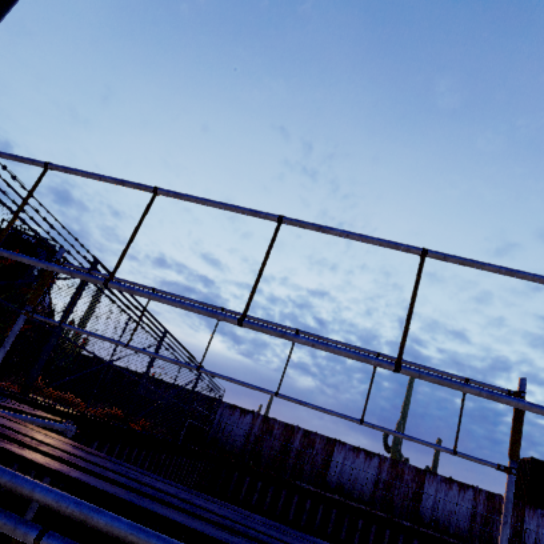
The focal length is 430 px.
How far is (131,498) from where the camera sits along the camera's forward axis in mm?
1612

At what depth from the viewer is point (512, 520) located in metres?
16.8

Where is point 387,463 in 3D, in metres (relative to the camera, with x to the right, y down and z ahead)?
(5.08, 8.47, 18.25)

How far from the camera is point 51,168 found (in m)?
2.17

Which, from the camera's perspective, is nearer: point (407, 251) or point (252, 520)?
point (407, 251)

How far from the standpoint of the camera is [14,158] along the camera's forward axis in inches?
87.2

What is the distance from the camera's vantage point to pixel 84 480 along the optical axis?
161 cm

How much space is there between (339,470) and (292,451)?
2195mm

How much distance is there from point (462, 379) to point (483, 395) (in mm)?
1606

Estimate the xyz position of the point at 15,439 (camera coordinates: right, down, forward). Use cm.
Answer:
(-126, 83, 205)

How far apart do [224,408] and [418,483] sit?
30.1ft

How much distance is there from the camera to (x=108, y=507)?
9.39 metres

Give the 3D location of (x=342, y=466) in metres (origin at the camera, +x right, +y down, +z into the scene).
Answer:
(3.12, 8.65, 18.39)

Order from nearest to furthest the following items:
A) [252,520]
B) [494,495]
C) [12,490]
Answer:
1. [12,490]
2. [252,520]
3. [494,495]

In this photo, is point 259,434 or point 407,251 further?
point 259,434

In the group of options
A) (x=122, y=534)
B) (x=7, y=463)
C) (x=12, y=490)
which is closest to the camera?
(x=122, y=534)

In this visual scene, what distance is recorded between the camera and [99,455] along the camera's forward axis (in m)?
2.56

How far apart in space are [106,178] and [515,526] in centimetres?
2110

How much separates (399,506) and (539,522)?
18.1ft

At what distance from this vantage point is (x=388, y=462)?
1829cm

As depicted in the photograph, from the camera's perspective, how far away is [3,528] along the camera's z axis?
1.42 meters

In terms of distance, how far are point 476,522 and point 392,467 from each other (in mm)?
3783
